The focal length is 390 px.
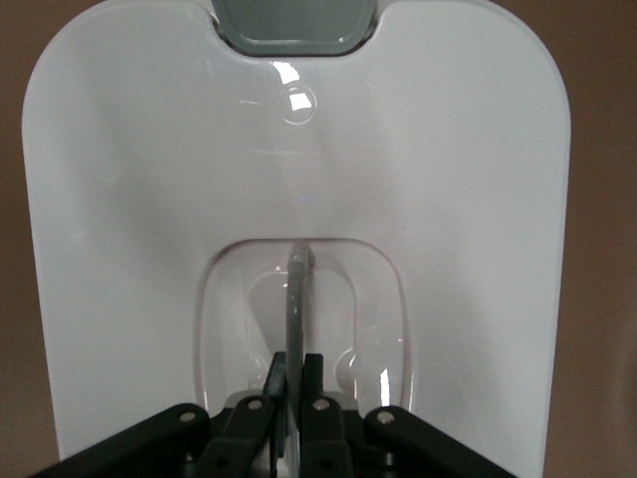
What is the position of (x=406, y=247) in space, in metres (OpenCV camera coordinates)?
(0.036, 0.002, 0.162)

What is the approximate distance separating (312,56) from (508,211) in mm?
100

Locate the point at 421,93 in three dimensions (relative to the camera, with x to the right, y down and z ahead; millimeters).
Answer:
(39, -59, 151)

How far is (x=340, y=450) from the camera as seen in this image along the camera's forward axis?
90 mm

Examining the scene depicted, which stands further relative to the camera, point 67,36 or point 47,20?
point 47,20

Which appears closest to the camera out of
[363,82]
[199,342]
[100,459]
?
[100,459]

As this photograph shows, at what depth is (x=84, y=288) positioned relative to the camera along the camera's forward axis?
16.7 cm

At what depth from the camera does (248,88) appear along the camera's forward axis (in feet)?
0.495

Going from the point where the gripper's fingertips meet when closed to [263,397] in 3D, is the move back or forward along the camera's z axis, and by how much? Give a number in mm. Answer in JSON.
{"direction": "back", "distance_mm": 42}

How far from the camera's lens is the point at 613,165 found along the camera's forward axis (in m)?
0.357

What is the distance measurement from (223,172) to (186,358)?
0.273ft

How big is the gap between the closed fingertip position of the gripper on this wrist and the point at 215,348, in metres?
0.041

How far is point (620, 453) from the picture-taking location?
0.438 m

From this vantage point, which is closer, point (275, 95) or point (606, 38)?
point (275, 95)

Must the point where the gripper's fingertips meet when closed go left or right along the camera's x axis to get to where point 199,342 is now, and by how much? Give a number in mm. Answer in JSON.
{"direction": "left", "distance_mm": 44}

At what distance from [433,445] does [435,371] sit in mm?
75

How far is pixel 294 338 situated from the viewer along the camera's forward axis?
149mm

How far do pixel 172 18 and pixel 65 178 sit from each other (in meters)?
0.080

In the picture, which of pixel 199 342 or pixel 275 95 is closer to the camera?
pixel 275 95

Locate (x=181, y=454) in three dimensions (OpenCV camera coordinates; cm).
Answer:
(-3.9, 5.8, 10.6)

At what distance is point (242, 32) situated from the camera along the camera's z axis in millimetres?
147

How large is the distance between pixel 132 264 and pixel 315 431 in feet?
0.362

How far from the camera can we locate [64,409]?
176mm

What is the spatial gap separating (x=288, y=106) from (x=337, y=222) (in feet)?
0.165

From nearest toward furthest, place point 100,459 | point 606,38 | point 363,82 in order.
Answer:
point 100,459 < point 363,82 < point 606,38

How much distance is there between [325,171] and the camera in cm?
15.6

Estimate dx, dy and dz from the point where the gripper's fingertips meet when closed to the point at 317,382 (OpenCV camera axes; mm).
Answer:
(9, -13, -29)
